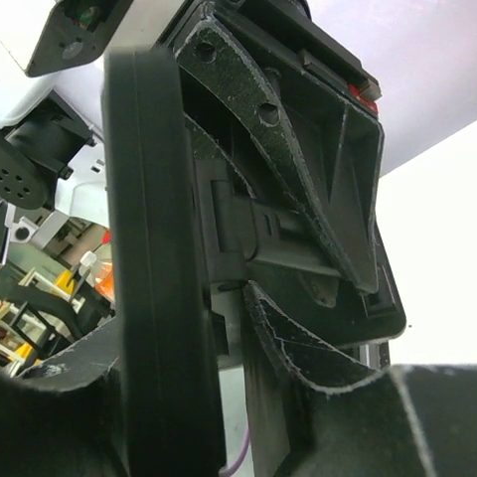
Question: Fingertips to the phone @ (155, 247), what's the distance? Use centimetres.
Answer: Approx. 8.1 cm

